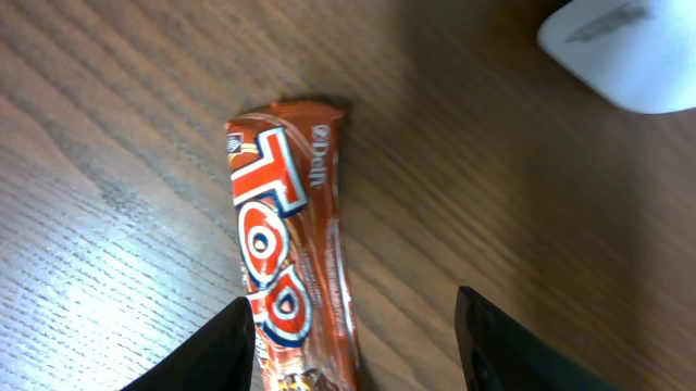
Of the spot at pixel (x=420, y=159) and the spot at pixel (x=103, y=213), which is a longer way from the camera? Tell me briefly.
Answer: It would be the spot at pixel (x=420, y=159).
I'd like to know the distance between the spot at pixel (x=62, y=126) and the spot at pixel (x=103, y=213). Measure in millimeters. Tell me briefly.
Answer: It comes to 38 mm.
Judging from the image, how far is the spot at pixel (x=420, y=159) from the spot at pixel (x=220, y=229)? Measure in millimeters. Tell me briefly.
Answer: About 102 mm apart.
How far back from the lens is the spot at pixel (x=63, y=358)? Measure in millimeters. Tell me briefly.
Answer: The depth is 151 mm.
